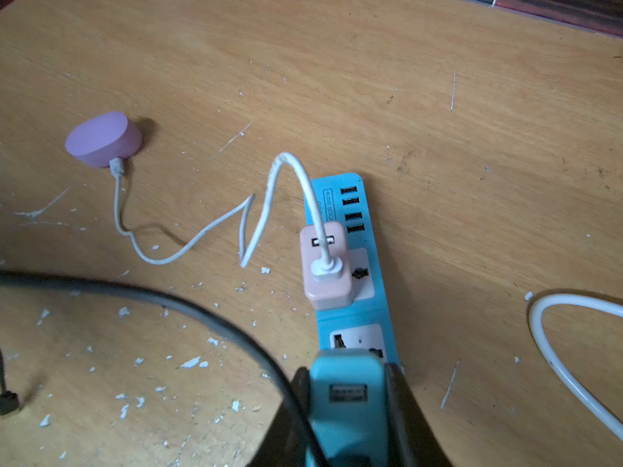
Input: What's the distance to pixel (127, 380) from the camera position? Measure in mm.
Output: Somewhere near 212 mm.
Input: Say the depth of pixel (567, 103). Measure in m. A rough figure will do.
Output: The depth is 0.24 m.
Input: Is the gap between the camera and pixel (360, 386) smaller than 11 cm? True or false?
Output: true
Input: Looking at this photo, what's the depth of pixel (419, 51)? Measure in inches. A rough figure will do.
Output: 12 in from the camera.
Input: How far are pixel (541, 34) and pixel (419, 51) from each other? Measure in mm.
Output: 148 mm or so.
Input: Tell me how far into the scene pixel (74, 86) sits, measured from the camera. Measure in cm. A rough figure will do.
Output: Pixel (74, 86) sits about 35 cm away.
